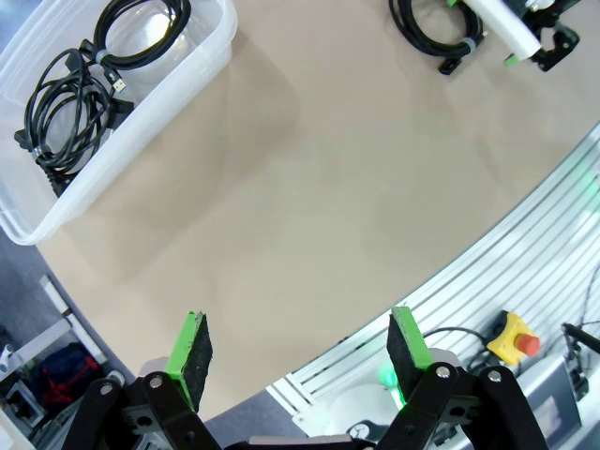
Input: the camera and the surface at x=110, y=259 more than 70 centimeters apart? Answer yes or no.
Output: no
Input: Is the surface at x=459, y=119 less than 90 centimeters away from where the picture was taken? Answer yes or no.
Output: yes
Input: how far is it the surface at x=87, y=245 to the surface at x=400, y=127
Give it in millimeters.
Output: 424 millimeters
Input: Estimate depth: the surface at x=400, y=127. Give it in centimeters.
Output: 37.3 centimeters
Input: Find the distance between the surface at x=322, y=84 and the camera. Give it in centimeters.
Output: 36.5 centimeters
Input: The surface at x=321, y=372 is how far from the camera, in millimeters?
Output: 586 millimeters
